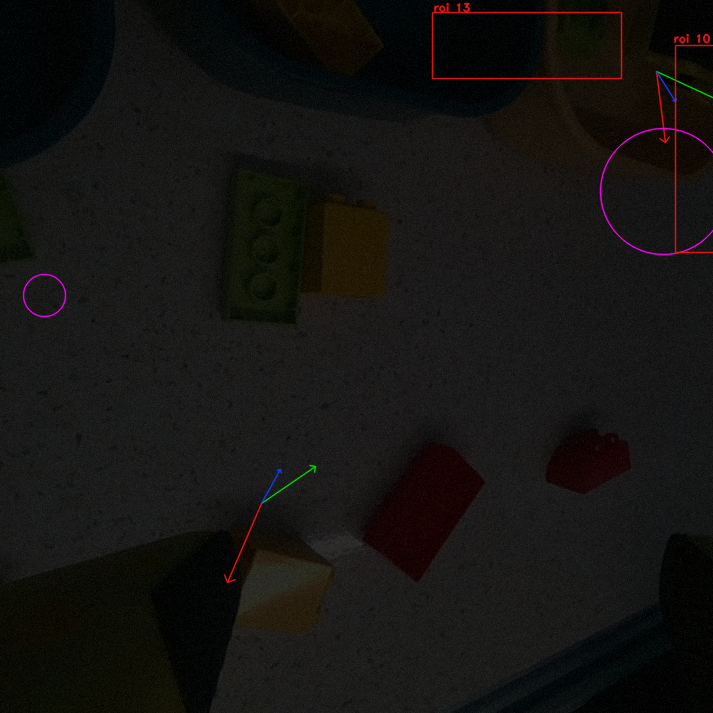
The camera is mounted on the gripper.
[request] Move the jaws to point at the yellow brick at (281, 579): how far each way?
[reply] Slide 2.8 inches left and 5.0 inches down.
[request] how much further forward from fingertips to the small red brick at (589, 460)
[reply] 9.0 inches more.
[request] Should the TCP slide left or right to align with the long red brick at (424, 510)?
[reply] Left, I think.
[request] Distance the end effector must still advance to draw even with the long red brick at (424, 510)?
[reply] 6.4 inches in the pointing direction.
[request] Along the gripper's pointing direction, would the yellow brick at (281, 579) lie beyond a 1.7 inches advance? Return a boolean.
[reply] true
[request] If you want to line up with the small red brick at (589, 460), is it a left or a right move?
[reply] Right, judging by the image.
